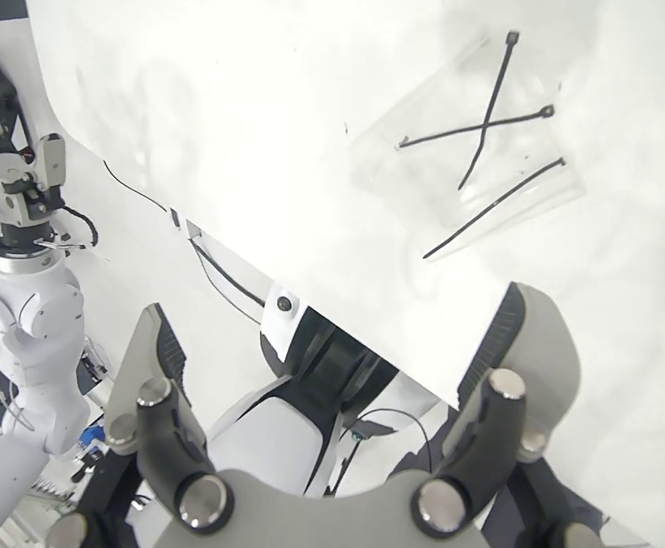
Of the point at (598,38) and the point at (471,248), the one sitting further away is the point at (471,248).
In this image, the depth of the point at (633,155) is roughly 7 inches.
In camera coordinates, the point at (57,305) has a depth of 15 inches.
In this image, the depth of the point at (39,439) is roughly 19 inches.
